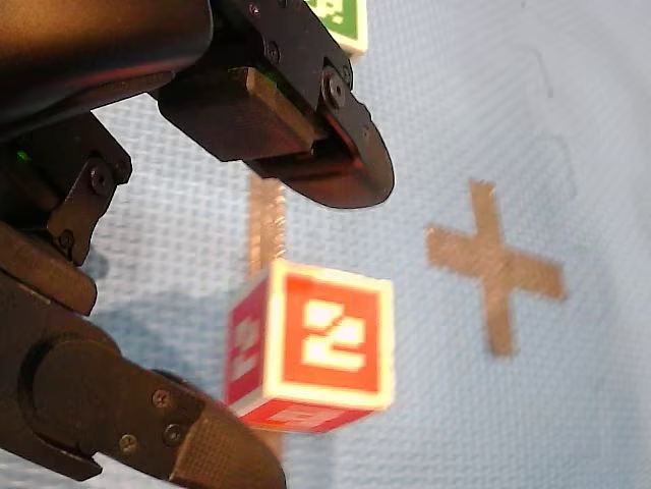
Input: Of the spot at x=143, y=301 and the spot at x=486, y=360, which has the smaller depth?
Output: The spot at x=143, y=301.
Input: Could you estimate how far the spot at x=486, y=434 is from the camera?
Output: 21.3 cm.
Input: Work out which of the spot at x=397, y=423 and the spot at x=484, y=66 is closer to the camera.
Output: The spot at x=397, y=423.
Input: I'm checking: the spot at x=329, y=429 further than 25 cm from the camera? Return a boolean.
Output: False
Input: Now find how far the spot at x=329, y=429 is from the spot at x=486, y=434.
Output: 6.0 cm.
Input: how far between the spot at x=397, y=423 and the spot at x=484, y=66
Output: 17.2 cm.
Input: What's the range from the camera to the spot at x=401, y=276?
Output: 22.0 cm.
